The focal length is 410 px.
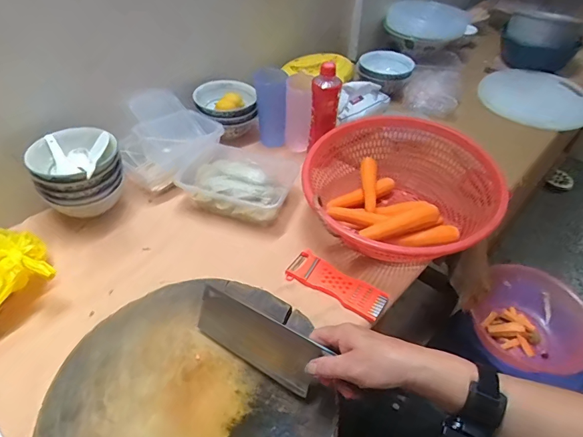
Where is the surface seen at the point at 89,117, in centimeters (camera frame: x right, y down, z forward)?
(-46.7, -23.2, 94.4)

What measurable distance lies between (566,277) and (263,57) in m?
1.562

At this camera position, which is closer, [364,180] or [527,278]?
[364,180]

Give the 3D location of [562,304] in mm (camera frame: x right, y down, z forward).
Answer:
(620, 196, 935)

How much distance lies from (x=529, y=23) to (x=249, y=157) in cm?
115.8

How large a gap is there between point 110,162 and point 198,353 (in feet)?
1.257

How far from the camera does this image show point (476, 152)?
794 millimetres

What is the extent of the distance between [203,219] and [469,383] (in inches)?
21.33

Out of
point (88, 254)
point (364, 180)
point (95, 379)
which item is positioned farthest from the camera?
point (364, 180)

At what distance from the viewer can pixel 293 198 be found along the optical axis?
0.898 m

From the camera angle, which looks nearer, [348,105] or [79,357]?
[79,357]

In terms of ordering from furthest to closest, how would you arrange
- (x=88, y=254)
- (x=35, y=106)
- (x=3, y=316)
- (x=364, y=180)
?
(x=35, y=106)
(x=364, y=180)
(x=88, y=254)
(x=3, y=316)

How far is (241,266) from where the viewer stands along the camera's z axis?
2.340ft

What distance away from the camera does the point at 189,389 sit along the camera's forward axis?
533mm

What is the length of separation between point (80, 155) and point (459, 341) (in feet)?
3.057

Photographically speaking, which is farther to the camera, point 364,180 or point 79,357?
point 364,180

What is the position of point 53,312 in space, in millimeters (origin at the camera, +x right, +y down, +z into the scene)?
(-374, 148, 643)

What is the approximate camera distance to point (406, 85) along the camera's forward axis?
1.175m

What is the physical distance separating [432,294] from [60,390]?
1338mm

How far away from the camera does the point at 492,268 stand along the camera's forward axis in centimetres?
94.6

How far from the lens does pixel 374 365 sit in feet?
1.405

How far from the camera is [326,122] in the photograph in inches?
34.08

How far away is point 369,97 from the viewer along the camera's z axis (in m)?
0.997
